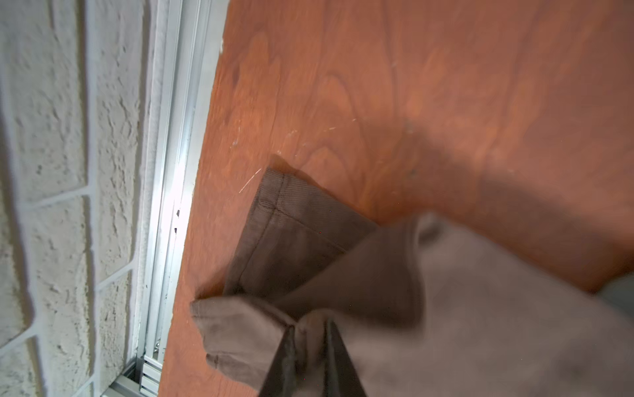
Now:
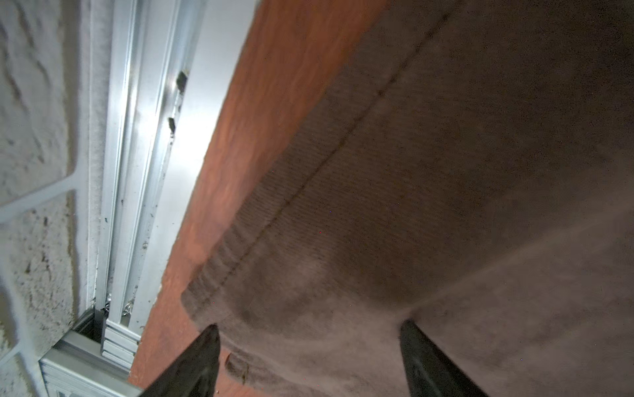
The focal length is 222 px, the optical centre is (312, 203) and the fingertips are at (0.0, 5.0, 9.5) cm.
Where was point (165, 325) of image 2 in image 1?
[176, 343]
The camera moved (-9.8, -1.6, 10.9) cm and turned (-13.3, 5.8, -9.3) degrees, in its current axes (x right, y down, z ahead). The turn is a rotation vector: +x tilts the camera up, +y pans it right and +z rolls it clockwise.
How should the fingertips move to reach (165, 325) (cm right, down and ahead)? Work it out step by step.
Same point in image 1: (176, 343)
Lens distortion: small, but non-square pixels can throw off triangulation
Depth ≈ 14.9 cm
Right of the camera ≈ -9.9 cm
Down from the camera ≈ 7.6 cm
From the fingertips = (right, down, depth) − fingertips = (-9.9, 7.6, 14.9) − (0.0, 5.0, 9.5) = (-9.9, 2.6, 5.4) cm
Between the fingers? no
